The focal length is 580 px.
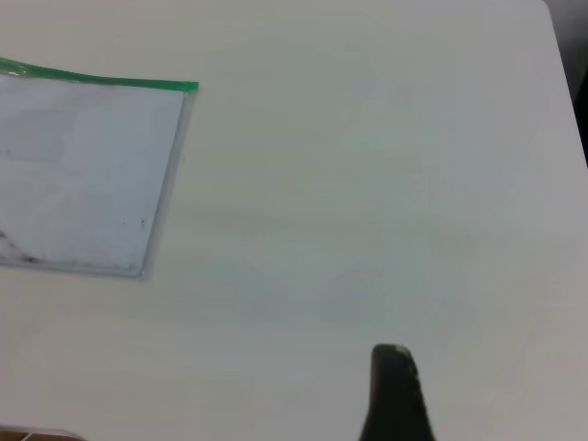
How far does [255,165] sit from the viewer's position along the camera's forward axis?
23.23 inches

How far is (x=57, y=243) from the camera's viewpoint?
1.746 feet

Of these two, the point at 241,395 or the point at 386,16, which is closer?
the point at 241,395

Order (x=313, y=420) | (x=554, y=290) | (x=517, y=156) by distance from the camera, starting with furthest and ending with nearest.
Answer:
(x=517, y=156) → (x=554, y=290) → (x=313, y=420)

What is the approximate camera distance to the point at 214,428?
17.76 inches

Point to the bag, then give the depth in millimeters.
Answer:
(187,87), 643 millimeters

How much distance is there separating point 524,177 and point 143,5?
1.575 feet

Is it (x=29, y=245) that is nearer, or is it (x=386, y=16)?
(x=29, y=245)

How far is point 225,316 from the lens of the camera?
1.645ft

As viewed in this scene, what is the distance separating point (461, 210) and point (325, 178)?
13.5cm

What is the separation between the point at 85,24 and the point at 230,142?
24.6 centimetres

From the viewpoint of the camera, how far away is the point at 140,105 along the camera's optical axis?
0.626m

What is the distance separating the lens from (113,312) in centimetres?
49.9

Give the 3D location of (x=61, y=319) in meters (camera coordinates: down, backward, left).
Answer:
(0.083, -0.494, 0.195)

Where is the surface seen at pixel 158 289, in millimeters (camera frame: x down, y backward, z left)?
(60, -512, 119)

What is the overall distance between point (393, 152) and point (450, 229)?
0.339 ft

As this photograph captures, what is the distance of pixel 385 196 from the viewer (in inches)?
22.67

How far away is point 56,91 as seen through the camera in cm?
63.0
